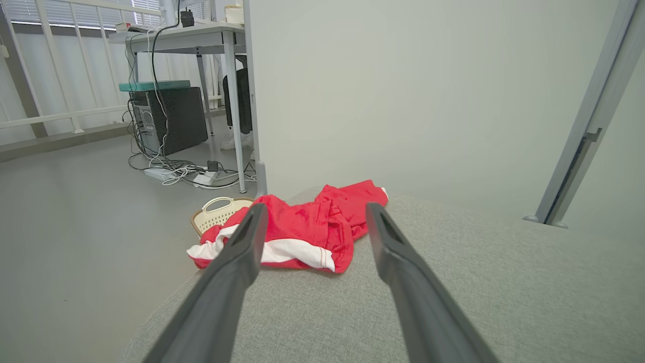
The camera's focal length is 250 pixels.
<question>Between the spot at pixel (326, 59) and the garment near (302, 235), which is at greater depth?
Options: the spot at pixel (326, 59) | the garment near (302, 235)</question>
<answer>the spot at pixel (326, 59)</answer>
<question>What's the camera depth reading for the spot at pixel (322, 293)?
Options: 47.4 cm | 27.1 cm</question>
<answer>27.1 cm</answer>
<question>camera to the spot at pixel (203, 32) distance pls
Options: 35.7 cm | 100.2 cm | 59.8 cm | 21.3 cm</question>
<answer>100.2 cm</answer>
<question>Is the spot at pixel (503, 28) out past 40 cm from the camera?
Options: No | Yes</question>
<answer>Yes</answer>
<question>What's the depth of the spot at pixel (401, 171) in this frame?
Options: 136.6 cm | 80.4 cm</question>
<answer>80.4 cm</answer>
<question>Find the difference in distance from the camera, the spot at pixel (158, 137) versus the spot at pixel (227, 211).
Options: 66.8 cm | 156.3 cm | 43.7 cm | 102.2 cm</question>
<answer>66.8 cm</answer>
